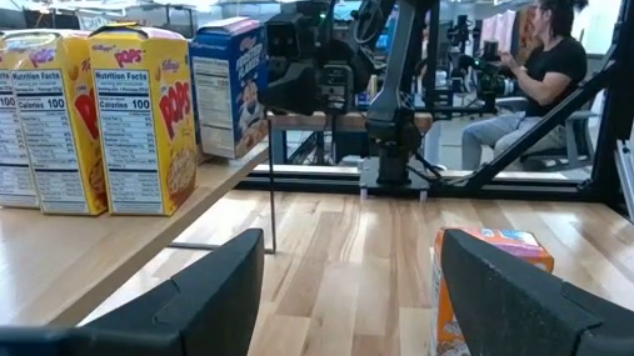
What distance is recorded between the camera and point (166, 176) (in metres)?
0.280

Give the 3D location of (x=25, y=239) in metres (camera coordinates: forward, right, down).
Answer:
(0.255, -0.183, 0.039)

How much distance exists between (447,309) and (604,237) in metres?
0.414

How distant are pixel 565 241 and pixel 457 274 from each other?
569 millimetres

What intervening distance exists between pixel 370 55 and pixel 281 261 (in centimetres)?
33.3

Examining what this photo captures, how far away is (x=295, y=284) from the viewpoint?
1.561ft

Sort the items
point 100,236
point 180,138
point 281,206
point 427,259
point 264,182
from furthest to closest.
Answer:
1. point 264,182
2. point 281,206
3. point 427,259
4. point 180,138
5. point 100,236

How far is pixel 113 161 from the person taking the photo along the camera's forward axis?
0.271 m

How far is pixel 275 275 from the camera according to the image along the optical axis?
49.5 cm

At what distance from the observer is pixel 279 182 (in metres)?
0.802

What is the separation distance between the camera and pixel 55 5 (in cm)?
465.2

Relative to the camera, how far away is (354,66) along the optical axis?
58.7 cm

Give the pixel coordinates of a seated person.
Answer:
(539, 75)

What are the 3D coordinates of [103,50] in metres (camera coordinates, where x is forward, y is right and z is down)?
(0.250, -0.132, -0.079)

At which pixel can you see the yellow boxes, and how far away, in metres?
[144,119], 0.260 metres

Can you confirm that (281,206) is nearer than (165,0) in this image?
Yes

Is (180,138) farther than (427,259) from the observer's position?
No

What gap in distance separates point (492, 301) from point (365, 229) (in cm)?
54.4

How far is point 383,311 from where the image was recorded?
42.1cm
